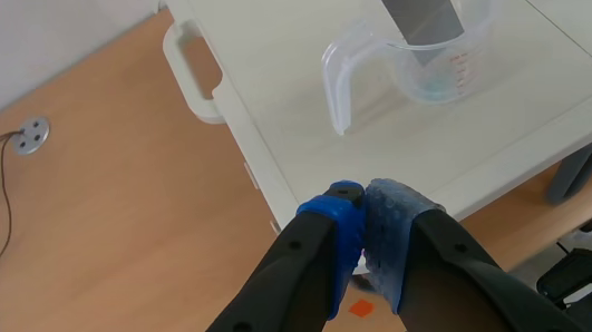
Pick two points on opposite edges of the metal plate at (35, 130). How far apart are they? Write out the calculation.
Actual span ≈ 7.2 cm
Edge pixels: (16, 150), (46, 121)
Span in pixels = √((46 − 16)² + (150 − 121)²) = 42 px
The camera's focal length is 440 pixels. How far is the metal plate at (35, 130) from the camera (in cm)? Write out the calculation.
Distance from the camera = focal length × actual span / span in pixels = 440 × 7.2 / 42 = 75.4 cm
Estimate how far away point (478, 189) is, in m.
0.32
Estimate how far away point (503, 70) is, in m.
0.35
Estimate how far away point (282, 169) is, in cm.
35.8
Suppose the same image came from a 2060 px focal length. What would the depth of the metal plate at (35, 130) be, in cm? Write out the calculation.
Distance from the camera = focal length × actual span / span in pixels = 2060 × 7.2 / 42 = 353.1 cm
